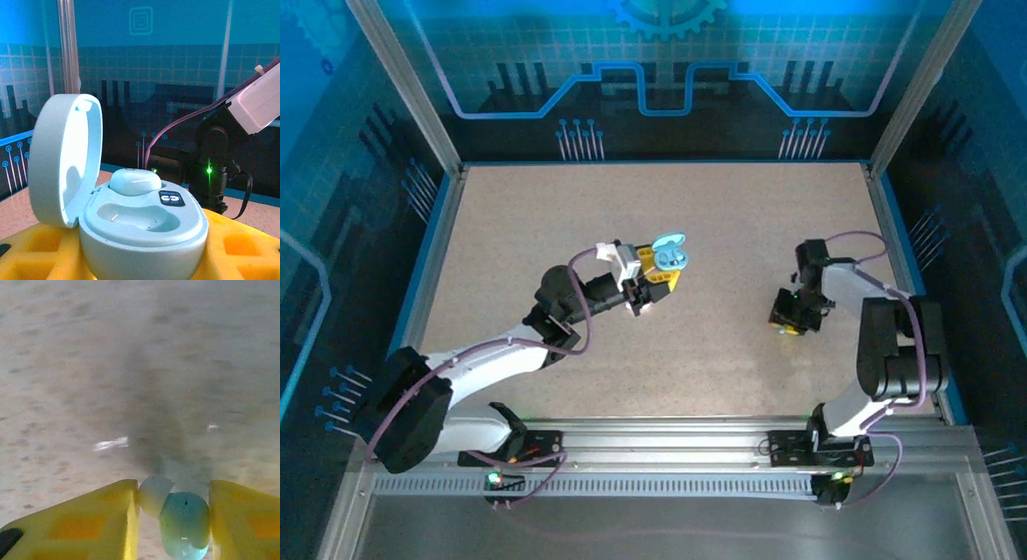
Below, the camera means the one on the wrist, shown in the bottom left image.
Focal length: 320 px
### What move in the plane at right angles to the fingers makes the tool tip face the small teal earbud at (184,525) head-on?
0.1 inches to the right / 0.1 inches down

